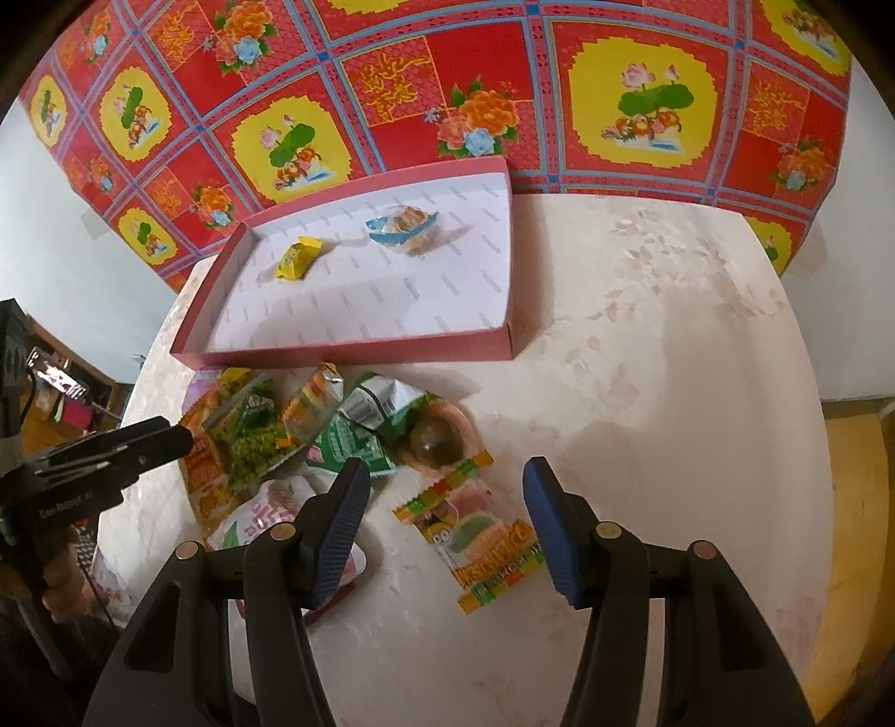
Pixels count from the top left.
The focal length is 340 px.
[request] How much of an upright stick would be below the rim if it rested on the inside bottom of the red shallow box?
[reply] ~2.8 cm
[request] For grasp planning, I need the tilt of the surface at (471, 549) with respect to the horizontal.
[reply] ~7 degrees
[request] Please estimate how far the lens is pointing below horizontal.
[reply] ~57 degrees
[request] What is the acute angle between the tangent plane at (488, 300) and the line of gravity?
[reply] ~88 degrees
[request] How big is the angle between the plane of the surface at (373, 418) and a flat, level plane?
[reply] ~50 degrees
